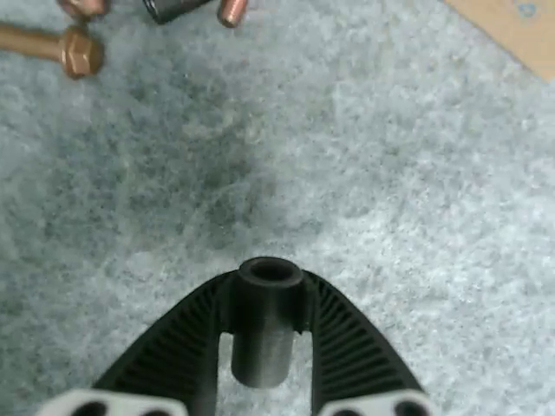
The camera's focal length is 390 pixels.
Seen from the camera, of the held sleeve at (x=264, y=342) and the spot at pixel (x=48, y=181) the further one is the spot at pixel (x=48, y=181).
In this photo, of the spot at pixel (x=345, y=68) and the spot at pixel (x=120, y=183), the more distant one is the spot at pixel (x=345, y=68).
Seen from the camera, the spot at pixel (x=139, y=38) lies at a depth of 17 centimeters.
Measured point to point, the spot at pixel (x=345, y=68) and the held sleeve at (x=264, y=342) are 13 centimeters apart.
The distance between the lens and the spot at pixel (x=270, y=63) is 18 centimeters.
